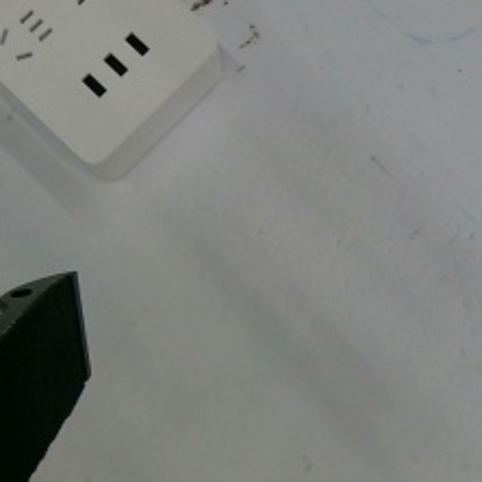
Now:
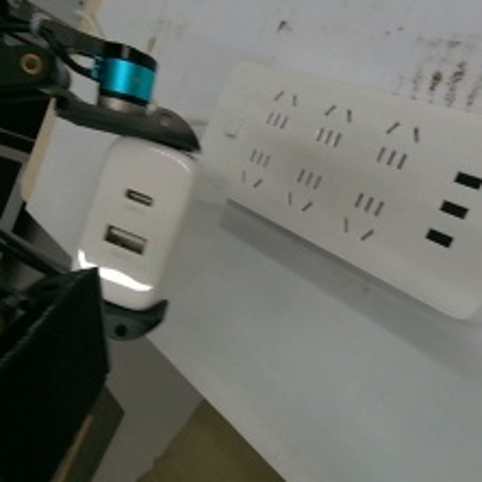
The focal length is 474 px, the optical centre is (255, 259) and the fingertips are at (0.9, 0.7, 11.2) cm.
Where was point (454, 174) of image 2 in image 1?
[127, 33]
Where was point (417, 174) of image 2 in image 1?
[94, 18]
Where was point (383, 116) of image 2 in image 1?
out of view
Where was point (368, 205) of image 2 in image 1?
[34, 26]
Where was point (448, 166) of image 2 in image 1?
[124, 23]
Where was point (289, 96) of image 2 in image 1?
out of view
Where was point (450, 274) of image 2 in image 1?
[94, 122]
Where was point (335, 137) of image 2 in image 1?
out of view
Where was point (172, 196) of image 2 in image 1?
out of view
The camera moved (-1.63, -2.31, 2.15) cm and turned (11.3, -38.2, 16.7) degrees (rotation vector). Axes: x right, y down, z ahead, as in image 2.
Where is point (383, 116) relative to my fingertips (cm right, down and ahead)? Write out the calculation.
Match in image 1: out of view, so can't triangulate
Depth ≈ 24.1 cm
Right of the camera = (x - centre x) * depth / focal length = (383 - 255) * 24.1 / 474 = 6.5 cm
Down from the camera = (y - centre y) * depth / focal length = (116 - 259) * 24.1 / 474 = -7.3 cm
From the fingertips = (right, down, depth) - fingertips = (6.5, -7.3, 24.1) - (0.9, 0.7, 11.2) = (5.6, -8.0, 12.9) cm
Would closing now pinch that exact spot? no
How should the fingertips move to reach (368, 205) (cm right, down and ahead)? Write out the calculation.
Match in image 1: (34, 26)
Lens distortion: small
Corrected for the turn = (34, 26) rotated by (-11.3, 38.2, -16.7) degrees = (330, 169)
Disparity in x = 330 - 368 = -38 px
Pixels from centre = 330 - 255 = 75 px
Depth = (focal length * move right - pixels from centre * move ahead) / disparity = (474 * (-1.63) - 75 * 2.15) / (-38) = (-772.62 - 161.25) / (-38) = -933.87 / (-38) = 24.6 cm
Right of the camera = (x - centre x) * depth / focal length = (368 - 255) * 24.6 / 474 = 5.9 cm
Down from the camera = (y - centre y) * depth / focal length = (205 - 259) * 24.6 / 474 = -2.8 cm
From the fingertips = (right, down, depth) - fingertips = (5.9, -2.8, 24.6) - (0.9, 0.7, 11.2) = (5.0, -3.5, 13.4) cm
Would closing now pinch that exact spot? no
